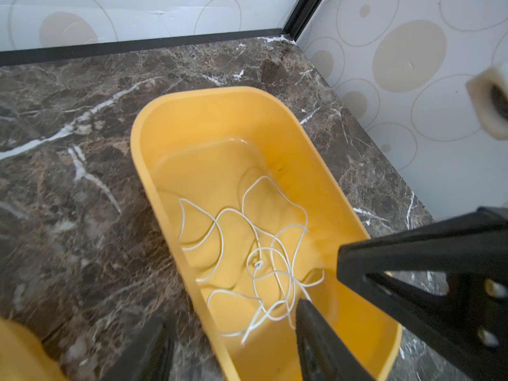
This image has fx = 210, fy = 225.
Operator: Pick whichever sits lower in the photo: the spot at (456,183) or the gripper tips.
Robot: The gripper tips are lower in the photo.
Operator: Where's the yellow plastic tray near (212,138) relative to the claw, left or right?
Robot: Left, as far as I can tell.
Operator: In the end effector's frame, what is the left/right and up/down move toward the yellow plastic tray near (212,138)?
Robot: It's 2 centimetres to the left and 3 centimetres up in the gripper's frame.
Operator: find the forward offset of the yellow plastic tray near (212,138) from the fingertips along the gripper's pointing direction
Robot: About 17 centimetres along the axis.
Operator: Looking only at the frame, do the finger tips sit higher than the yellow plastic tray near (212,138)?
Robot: No.
